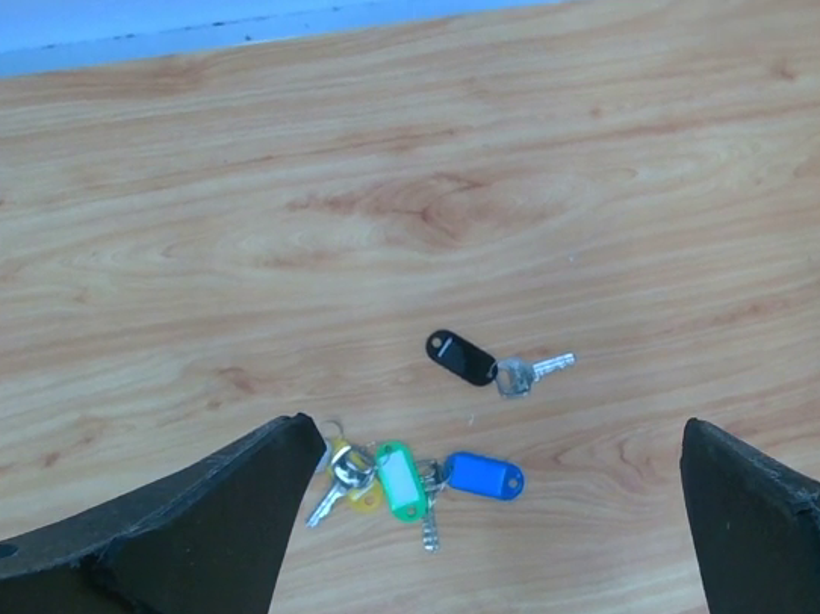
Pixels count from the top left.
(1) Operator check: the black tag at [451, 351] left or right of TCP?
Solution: left
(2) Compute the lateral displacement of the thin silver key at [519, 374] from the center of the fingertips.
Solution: 1.5 cm right
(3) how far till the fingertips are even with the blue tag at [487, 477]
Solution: 10.6 cm
